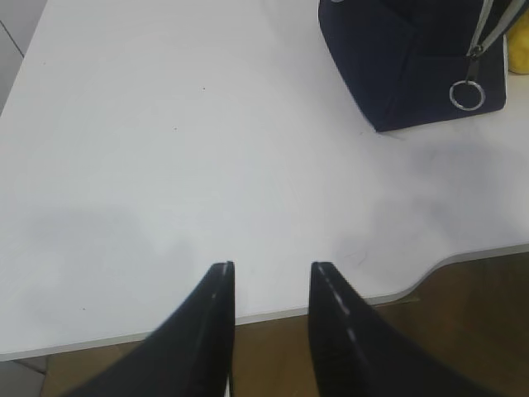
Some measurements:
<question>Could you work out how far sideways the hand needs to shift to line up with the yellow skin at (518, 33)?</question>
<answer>right by 24.0 cm</answer>
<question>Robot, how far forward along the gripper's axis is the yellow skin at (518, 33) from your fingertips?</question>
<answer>around 32.4 cm</answer>
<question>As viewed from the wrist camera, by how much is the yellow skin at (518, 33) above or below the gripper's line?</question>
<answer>up by 7.0 cm</answer>
